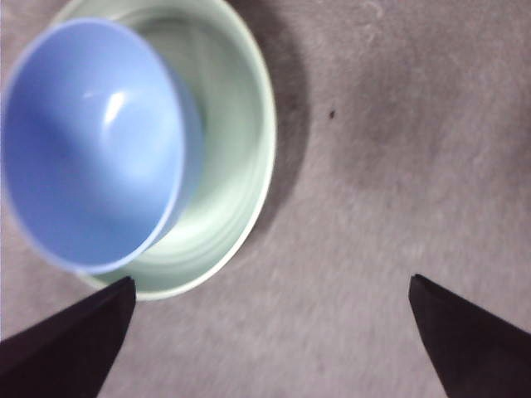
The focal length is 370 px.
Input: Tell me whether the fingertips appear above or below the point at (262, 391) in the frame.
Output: above
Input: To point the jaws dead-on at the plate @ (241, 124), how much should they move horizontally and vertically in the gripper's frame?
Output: left by 2.0 centimeters / up by 3.1 centimeters
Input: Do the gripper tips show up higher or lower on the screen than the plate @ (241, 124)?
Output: lower
